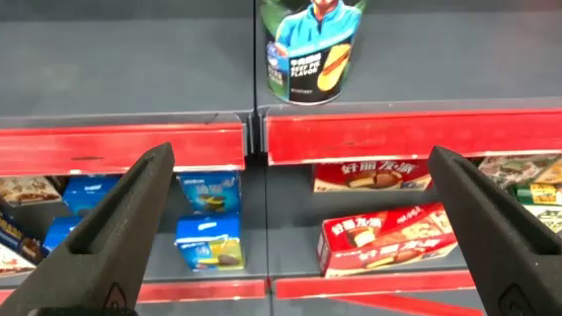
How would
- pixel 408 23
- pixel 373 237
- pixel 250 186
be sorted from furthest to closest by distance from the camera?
pixel 250 186 > pixel 373 237 > pixel 408 23

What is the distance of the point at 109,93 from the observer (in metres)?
0.27

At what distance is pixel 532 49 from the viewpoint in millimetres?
324

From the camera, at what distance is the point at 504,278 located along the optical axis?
0.265 ft

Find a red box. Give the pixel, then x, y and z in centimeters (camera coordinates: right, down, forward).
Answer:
(388, 237), at (17.9, 13.2, 54.8)

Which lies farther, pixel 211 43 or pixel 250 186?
pixel 250 186

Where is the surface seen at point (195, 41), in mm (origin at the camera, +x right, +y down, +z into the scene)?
(-79, -109, 310)

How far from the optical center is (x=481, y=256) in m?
0.09

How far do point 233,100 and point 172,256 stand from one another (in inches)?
17.81

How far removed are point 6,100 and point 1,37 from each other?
0.10 metres

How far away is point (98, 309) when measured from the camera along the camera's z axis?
0.06 meters

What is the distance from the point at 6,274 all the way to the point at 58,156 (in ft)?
1.53

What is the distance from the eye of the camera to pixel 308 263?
623 millimetres

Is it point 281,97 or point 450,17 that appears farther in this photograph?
point 450,17

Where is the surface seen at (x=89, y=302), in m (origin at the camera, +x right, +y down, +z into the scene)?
(-0.038, 0.029, 0.065)

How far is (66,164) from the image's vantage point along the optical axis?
11.03 inches

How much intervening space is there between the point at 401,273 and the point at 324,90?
0.48m

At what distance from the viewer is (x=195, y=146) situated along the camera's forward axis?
281 mm
